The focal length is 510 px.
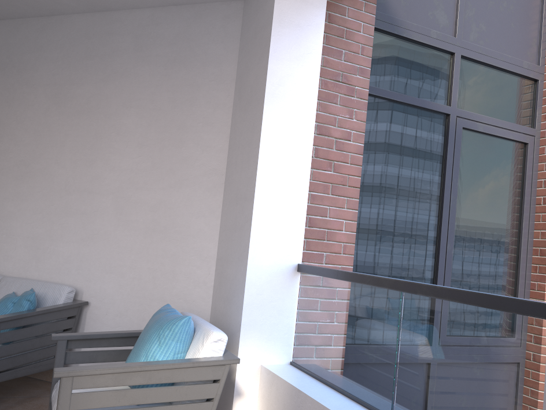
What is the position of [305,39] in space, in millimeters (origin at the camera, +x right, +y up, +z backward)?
(198, 1017, -3171)

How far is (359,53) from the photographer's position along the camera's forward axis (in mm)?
3336

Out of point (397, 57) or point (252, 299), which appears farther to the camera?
point (397, 57)

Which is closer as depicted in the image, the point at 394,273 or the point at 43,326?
the point at 43,326

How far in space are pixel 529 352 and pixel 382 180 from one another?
223 cm

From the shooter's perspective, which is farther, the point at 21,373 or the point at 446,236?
the point at 446,236

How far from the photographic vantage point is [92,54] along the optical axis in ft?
13.4

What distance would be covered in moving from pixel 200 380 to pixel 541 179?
11.3 ft

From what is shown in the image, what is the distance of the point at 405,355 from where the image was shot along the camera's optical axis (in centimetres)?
215

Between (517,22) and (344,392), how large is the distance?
355 centimetres

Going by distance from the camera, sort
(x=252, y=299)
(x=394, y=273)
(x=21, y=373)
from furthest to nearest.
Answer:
(x=394, y=273) > (x=21, y=373) > (x=252, y=299)

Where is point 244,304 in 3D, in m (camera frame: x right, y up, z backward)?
(-0.17, -0.58, -2.96)

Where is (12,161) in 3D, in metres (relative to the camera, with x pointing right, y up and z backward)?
(-2.15, 0.36, -4.27)

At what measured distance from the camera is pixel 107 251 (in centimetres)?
383

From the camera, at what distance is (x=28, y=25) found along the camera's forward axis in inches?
172

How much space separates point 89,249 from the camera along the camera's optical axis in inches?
153

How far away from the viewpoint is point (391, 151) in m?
3.79

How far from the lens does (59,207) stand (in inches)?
159

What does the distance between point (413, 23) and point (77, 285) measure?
3.23m

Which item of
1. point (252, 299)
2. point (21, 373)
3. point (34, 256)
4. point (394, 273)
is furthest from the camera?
point (34, 256)

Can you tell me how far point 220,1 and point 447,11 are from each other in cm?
179

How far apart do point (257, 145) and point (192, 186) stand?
0.77 meters

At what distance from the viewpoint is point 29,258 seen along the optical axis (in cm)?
409
